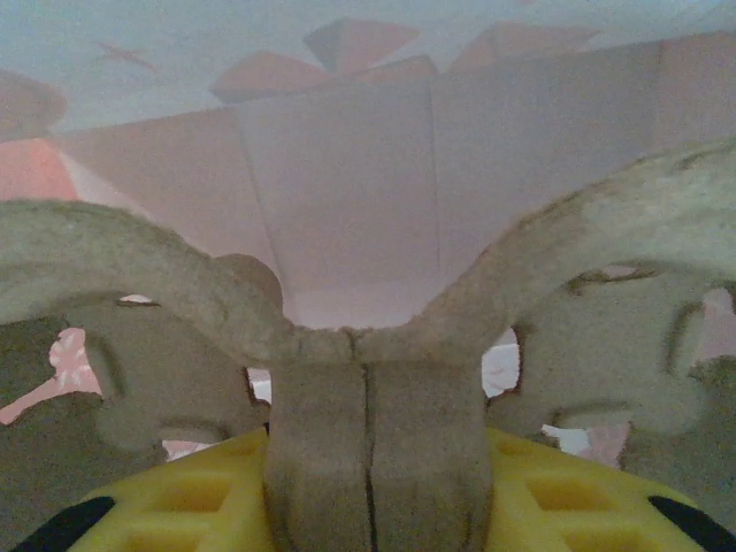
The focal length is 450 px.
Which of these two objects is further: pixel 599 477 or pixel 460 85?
pixel 460 85

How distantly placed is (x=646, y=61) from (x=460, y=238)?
8.4 centimetres

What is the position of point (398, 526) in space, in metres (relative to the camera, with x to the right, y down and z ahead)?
(0.004, 0.035, 0.064)

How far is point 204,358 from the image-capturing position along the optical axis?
85mm

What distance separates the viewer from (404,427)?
6.3 centimetres

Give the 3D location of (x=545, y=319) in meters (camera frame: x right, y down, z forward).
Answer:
(0.031, 0.007, 0.079)

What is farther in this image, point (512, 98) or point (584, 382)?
point (512, 98)

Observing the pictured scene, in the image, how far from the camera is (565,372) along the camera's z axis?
84 mm

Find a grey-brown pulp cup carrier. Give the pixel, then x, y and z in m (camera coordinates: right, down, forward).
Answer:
[368,345], at (0.000, 0.009, 0.063)

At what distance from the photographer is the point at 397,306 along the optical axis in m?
0.198

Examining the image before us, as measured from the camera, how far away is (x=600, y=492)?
0.064 m

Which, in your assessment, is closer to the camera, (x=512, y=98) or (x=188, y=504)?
(x=188, y=504)

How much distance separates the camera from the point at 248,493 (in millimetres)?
64

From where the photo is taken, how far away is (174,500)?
0.222ft

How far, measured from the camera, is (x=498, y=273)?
0.058m

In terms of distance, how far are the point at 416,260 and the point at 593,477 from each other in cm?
12.7

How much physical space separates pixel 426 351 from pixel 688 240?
40 millimetres
